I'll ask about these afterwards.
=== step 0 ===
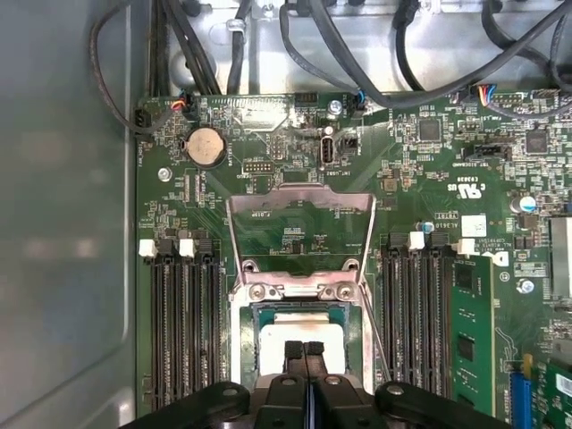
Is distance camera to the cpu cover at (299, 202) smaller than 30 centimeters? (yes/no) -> Yes
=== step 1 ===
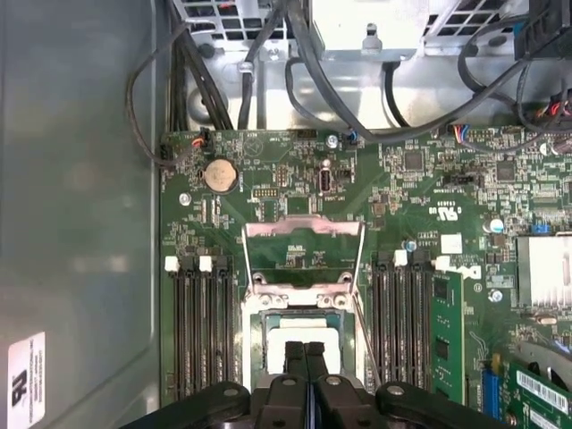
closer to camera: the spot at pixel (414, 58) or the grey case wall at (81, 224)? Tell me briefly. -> The grey case wall at (81, 224) is closest.
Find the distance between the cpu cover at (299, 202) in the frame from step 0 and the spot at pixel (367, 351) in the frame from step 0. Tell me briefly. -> Around 8.7 centimeters.
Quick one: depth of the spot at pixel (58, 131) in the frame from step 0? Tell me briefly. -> Somewhere near 13.5 centimeters.
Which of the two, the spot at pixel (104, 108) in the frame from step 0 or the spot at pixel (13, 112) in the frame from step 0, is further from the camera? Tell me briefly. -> The spot at pixel (104, 108) in the frame from step 0 lies farther out.
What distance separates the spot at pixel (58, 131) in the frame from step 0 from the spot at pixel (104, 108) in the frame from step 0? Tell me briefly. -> Estimated: 3.8 centimeters.
